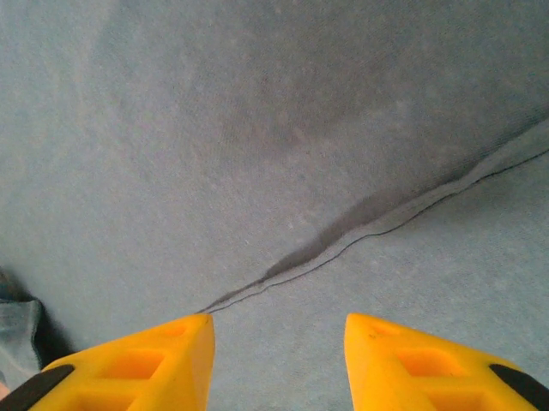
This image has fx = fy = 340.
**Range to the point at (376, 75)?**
10.5 centimetres.

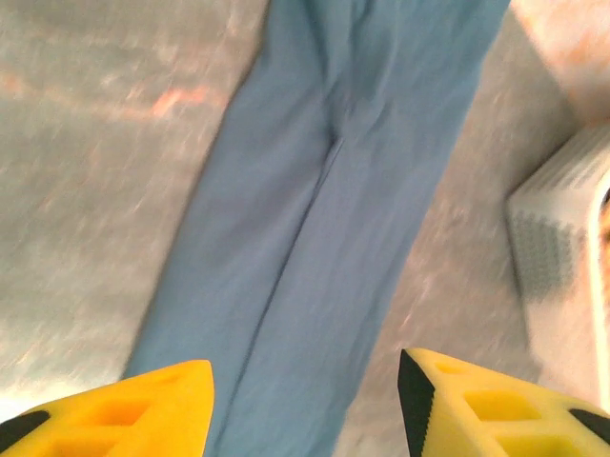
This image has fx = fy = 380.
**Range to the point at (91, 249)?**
21.4 centimetres.

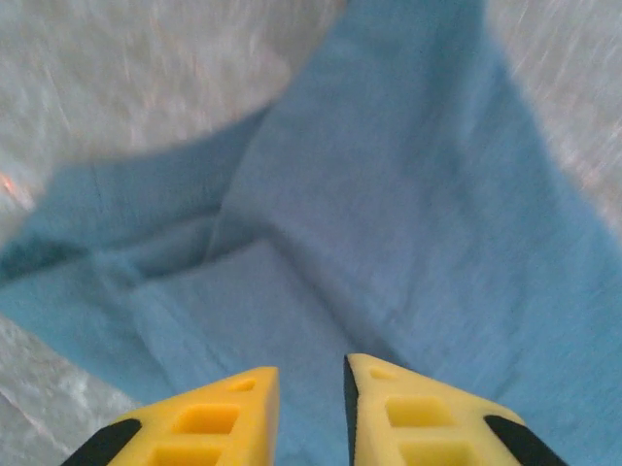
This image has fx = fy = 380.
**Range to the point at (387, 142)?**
17.0 centimetres.

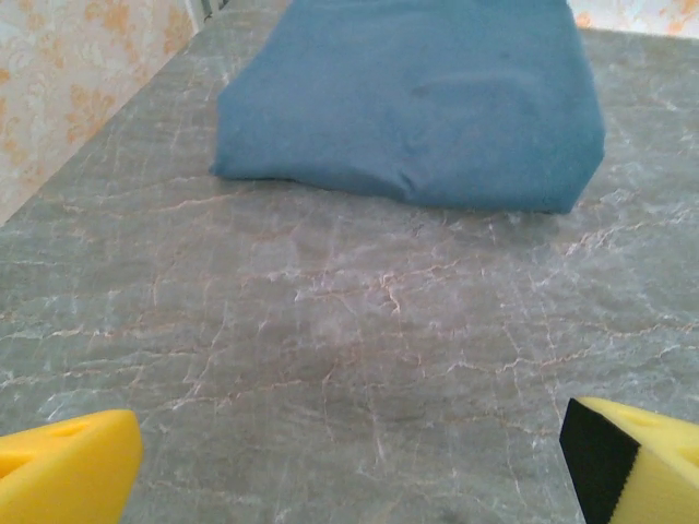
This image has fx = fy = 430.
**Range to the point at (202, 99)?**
31.1 centimetres.

